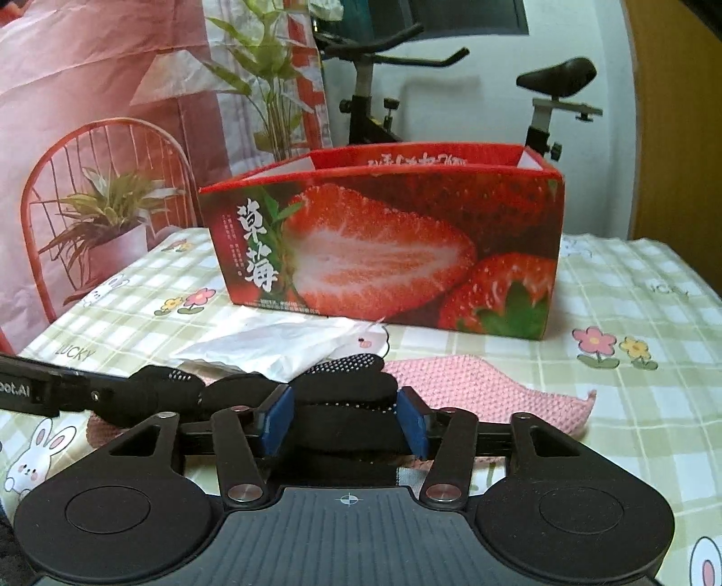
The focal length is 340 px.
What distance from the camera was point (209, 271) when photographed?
1.483 feet

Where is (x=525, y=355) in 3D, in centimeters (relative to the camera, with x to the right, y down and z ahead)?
(13.2, 3.0, 22.3)

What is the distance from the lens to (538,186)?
175 millimetres

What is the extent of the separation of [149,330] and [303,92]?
86.6cm

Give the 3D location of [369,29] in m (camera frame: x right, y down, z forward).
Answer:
(0.108, -1.338, 1.149)

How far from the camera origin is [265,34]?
67.2 centimetres

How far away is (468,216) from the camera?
0.206 m

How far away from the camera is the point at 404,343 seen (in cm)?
26.1

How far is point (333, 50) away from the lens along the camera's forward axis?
72.6cm

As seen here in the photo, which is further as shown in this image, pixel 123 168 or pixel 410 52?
pixel 410 52

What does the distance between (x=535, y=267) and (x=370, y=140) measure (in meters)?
1.009

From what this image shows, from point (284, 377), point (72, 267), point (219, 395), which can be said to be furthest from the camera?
point (72, 267)

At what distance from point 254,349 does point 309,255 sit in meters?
0.093

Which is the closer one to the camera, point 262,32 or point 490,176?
point 490,176

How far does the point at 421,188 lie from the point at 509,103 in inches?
43.85

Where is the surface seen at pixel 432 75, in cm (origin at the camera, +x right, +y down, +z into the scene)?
(33.1, -92.1, 102.0)

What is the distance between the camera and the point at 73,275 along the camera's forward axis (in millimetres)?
507

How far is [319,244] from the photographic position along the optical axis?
0.266 metres

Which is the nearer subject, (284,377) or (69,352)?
(284,377)

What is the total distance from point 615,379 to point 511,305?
100mm

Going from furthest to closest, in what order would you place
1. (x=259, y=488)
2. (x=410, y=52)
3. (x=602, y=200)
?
(x=410, y=52)
(x=602, y=200)
(x=259, y=488)

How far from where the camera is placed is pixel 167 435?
7.2 cm

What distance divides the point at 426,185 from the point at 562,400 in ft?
0.509
